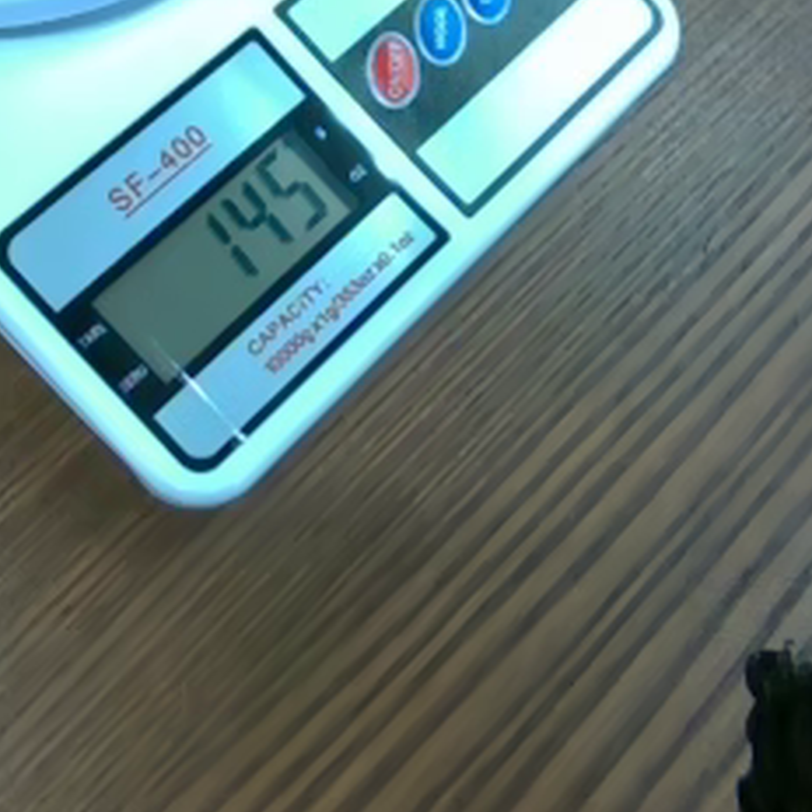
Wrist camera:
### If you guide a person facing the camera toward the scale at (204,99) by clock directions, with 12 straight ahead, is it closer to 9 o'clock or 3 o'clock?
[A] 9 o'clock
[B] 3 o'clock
[B] 3 o'clock

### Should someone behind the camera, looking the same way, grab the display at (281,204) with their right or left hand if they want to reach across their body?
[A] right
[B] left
[A] right

